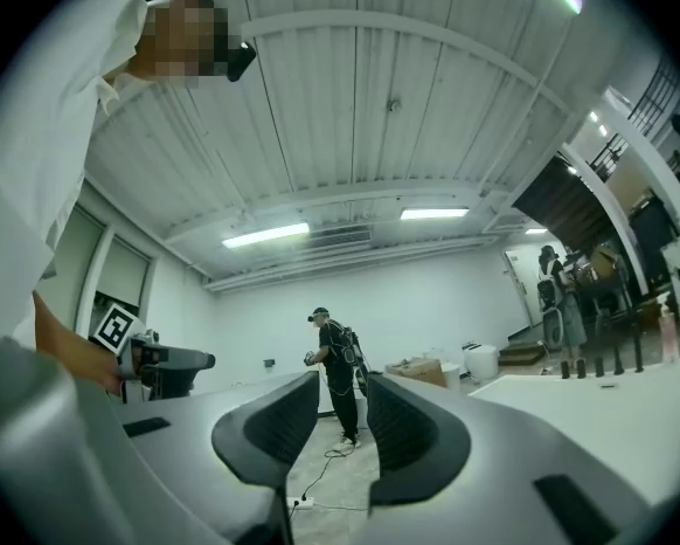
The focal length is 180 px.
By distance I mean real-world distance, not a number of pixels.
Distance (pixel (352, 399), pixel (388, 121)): 288 cm.
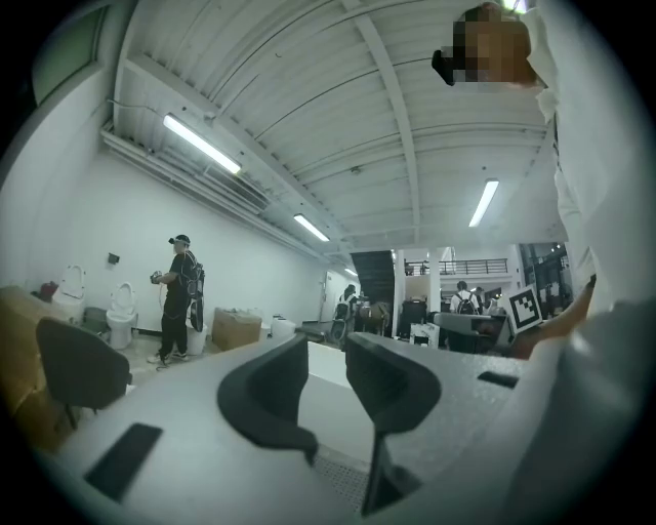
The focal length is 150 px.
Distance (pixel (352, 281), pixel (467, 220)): 514 cm.
